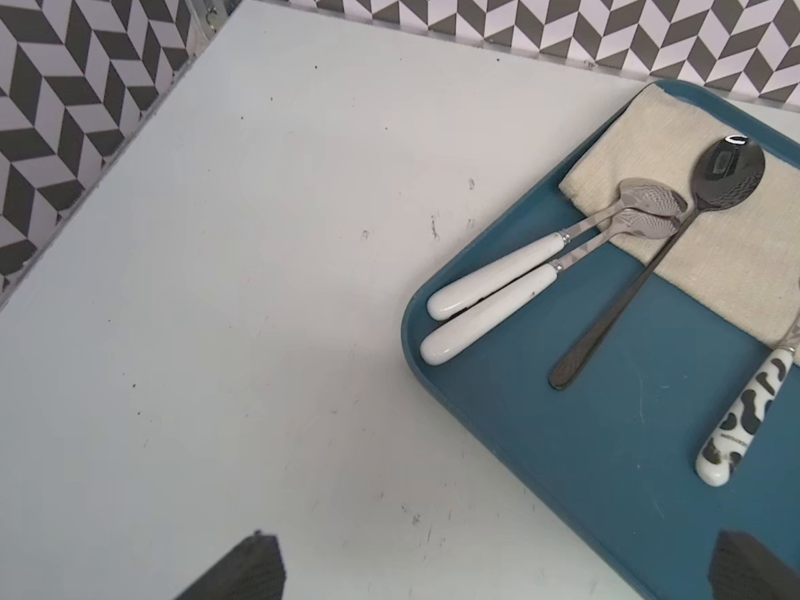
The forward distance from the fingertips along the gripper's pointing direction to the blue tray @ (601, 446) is 109 mm.
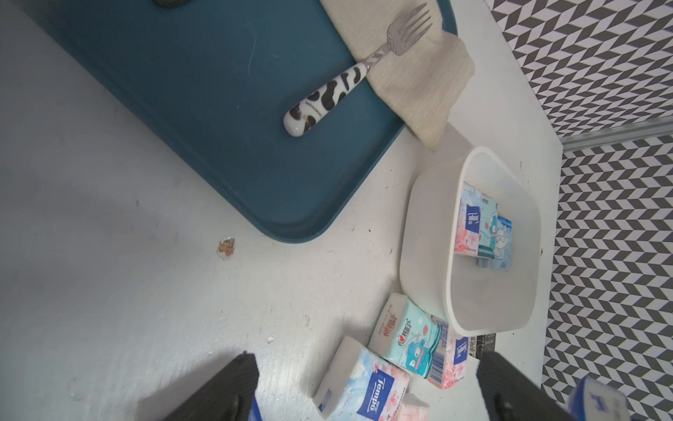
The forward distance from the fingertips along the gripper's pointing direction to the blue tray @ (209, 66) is 96 mm.
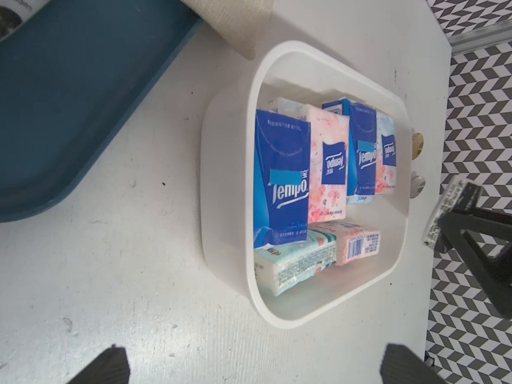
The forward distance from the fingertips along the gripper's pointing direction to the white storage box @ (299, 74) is 141 mm.
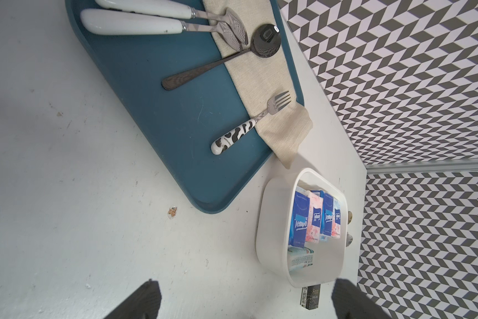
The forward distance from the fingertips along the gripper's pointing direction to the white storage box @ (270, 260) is 130 mm.
